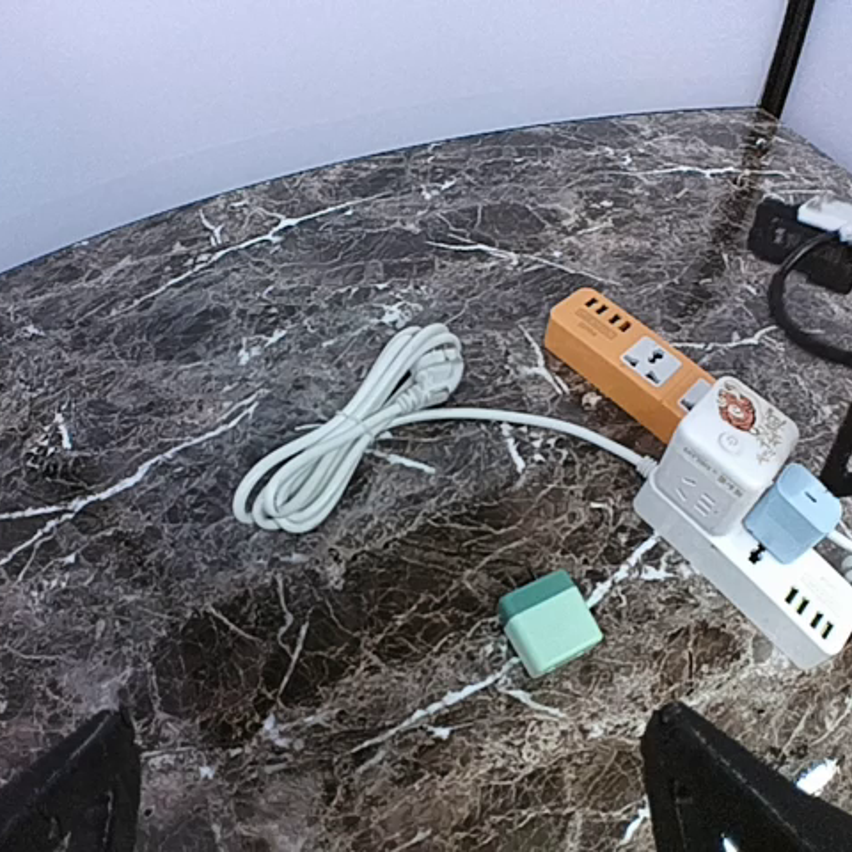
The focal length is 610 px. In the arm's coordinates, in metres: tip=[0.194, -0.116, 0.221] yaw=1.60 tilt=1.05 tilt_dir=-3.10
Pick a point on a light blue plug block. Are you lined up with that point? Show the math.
Light blue plug block: pixel (796, 513)
Going straight down, the gripper lands at: (405, 793)
Error right in the picture ≈ 0.197 m
Error up in the picture ≈ 0.103 m
Picture right, in the arm's axes = (cos(yaw), sin(yaw)) = (cos(1.60), sin(1.60)) = (-0.029, 1.000)
Picture up, in the arm's axes = (-sin(yaw), cos(yaw)) = (-1.000, -0.029)
Move = error right × picture right + error up × picture up = 0.197 × (-0.029, 1.000) + 0.103 × (-1.000, -0.029) = (-0.109, 0.194) m
New position = tip + move = (0.194, -0.116) + (-0.109, 0.194) = (0.085, 0.078) m
Distance to move = √((-0.109)² + 0.194²) = 0.223 m
Lined up (within 0.02 m)? 0.223 ≥ 0.02, so no
